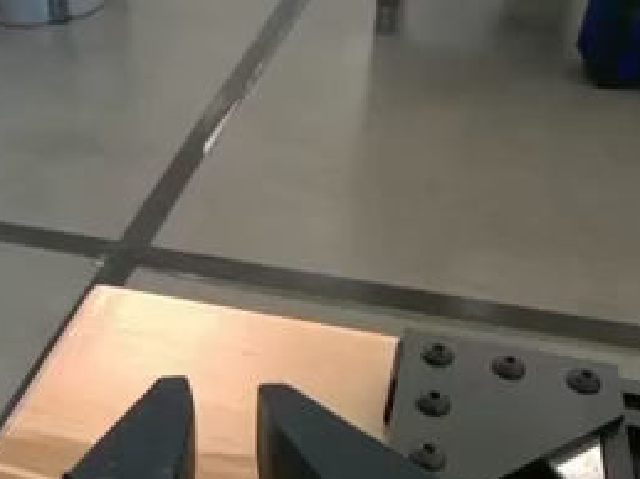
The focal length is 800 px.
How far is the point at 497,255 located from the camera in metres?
1.468

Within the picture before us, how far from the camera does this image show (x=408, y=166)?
1.658 meters

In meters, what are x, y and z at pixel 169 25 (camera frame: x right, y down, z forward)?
(-0.397, -0.559, 2.082)

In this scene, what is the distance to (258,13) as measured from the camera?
214.8 cm

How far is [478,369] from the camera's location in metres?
0.268

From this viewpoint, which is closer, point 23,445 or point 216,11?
point 23,445

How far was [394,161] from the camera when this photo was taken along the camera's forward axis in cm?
167.1

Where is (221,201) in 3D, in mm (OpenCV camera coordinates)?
(-194, -73, 1546)

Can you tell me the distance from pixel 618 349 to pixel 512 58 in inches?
36.63

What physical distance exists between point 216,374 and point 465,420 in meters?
0.088

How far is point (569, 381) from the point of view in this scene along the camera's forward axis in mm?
261

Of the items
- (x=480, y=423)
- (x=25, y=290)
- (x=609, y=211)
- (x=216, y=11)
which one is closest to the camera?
(x=480, y=423)

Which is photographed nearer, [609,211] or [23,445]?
[23,445]

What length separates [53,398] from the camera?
0.890 feet

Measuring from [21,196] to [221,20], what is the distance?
85.4 centimetres

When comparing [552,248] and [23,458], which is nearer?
[23,458]

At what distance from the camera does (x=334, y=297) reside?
4.490 ft

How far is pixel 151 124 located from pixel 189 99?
12.8cm

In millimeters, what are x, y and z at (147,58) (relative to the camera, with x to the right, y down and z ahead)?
(-424, -444, 1932)

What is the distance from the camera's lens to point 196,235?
4.795 feet

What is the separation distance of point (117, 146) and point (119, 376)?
1.403 m

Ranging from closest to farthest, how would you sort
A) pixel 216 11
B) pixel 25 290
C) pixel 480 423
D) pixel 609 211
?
pixel 480 423 < pixel 25 290 < pixel 609 211 < pixel 216 11
